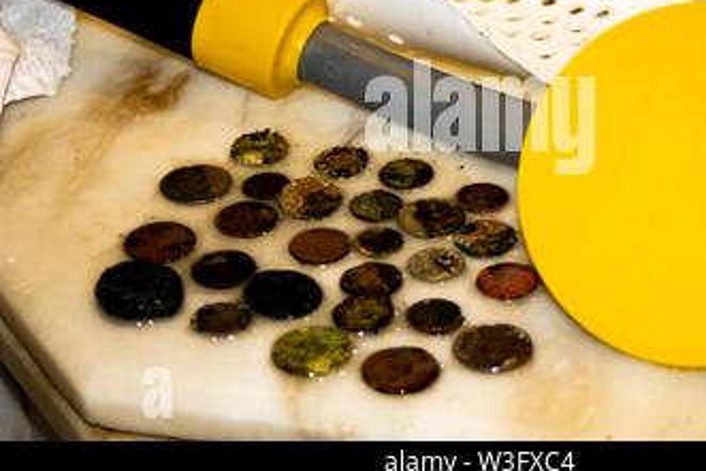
- What distance is the black coin at (139, 290) from the camera at? Give it in centimetres. Use a full sentence.
- The black coin at (139, 290) lies at roughly 48.4 cm from the camera.
- Distance of the rusty brown coin at (161, 241) from the lens? Give it in centimetres. Use a full sentence.
- The distance between the camera and the rusty brown coin at (161, 241) comes out to 50.7 cm.
- The rusty brown coin at (161, 241) — real length? Give it in centimetres. Use a full sentence.
- Judging from the image, the rusty brown coin at (161, 241) is about 2.0 cm long.
- The black coin at (139, 290): how long? Give it in centimetres. Use a full sentence.
- Taking its longest dimension, the black coin at (139, 290) measures about 2.4 cm.
